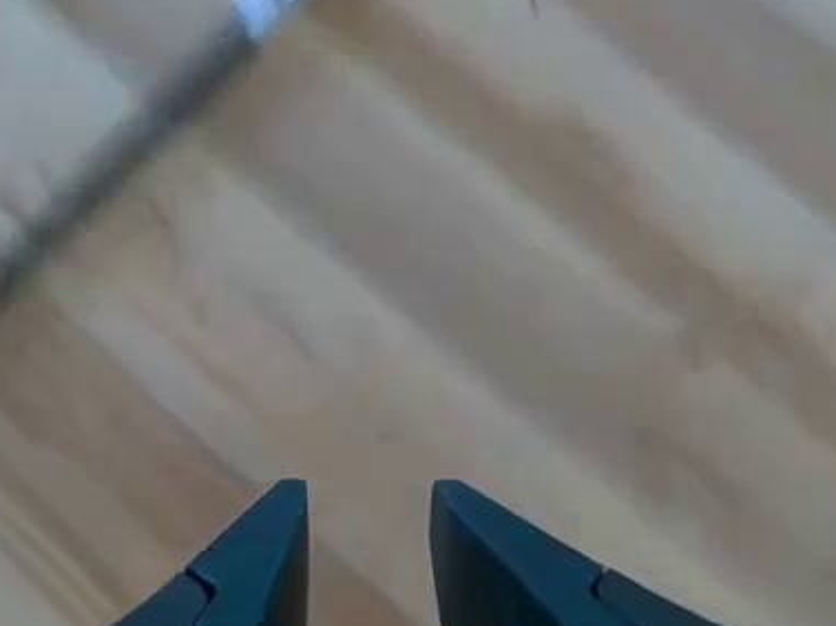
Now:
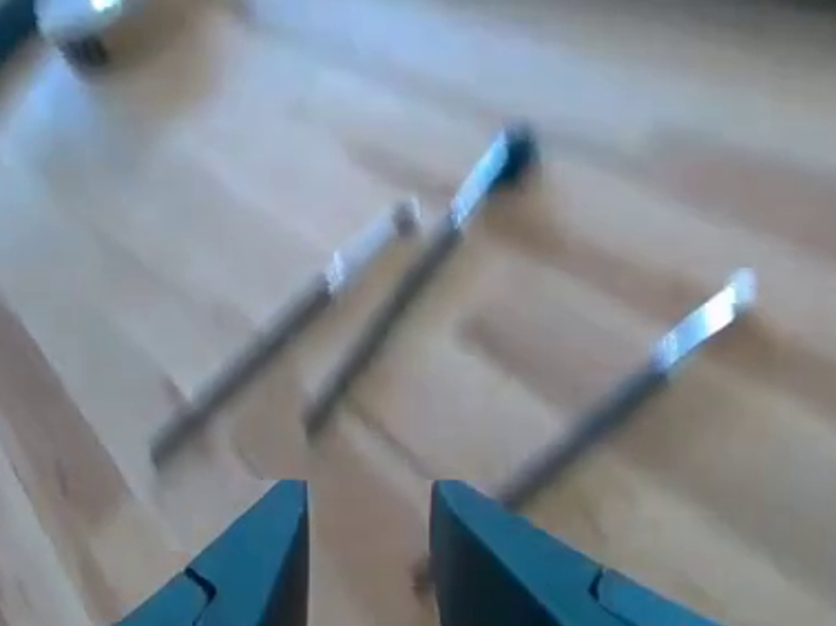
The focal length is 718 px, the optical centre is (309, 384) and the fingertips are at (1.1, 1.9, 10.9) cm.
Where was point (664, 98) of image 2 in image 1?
out of view
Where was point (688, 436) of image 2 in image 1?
[273, 113]
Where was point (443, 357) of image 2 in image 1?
out of view
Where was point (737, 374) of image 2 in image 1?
[328, 30]
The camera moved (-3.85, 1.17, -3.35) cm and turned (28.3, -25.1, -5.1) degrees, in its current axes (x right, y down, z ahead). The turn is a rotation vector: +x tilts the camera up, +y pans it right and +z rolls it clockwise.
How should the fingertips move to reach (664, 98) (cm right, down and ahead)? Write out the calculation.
Match in image 1: out of view, so can't triangulate
Estimated depth ~ 27.9 cm
Right of the camera ~ 13.9 cm
Down from the camera ~ -11.3 cm
Offset = (right, down, depth) - fingertips = (13.9, -11.3, 27.9) - (1.1, 1.9, 10.9) = (12.8, -13.2, 17.0) cm
Between the fingers? no
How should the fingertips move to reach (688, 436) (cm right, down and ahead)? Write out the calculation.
Match in image 1: (273, 113)
Lens distortion: small
Corrected for the turn = (273, 113) rotated by (-28.3, 25.1, 5.1) degrees = (611, 492)
Shift in x = 611 - 688 = -77 px
Pixels from centre = 611 - 309 = 302 px
Depth = (focal length * move right - pixels from centre * move ahead) / shift = (718 * (-3.85) - 302 * (-3.35)) / (-77) = (-2764.3 - (-1011.7)) / (-77) = -1752.6 / (-77) = 22.8 cm
Right of the camera = (x - centre x) * depth / focal length = (688 - 309) * 22.8 / 718 = 12.0 cm
Down from the camera = (y - centre y) * depth / focal length = (436 - 384) * 22.8 / 718 = 1.7 cm
Offset = (right, down, depth) - fingertips = (12.0, 1.7, 22.8) - (1.1, 1.9, 10.9) = (10.9, -0.2, 11.9) cm
Between the fingers? no
